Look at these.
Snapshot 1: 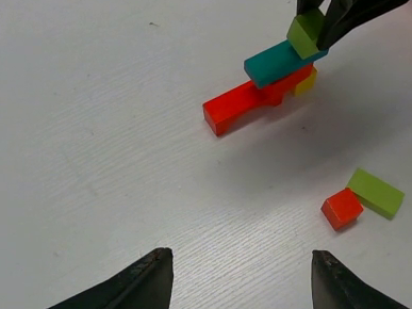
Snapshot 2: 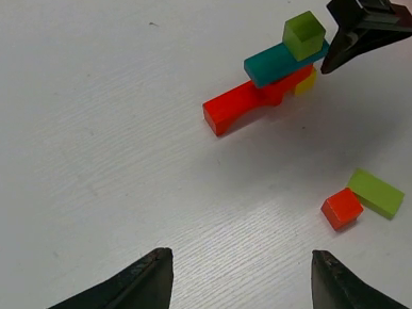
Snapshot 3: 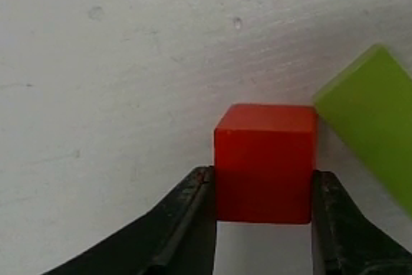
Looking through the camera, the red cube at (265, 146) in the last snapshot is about 0.142 m away.
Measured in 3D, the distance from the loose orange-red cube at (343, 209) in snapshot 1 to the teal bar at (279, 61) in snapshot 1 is 0.140 m.
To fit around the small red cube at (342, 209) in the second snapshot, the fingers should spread 0.033 m.
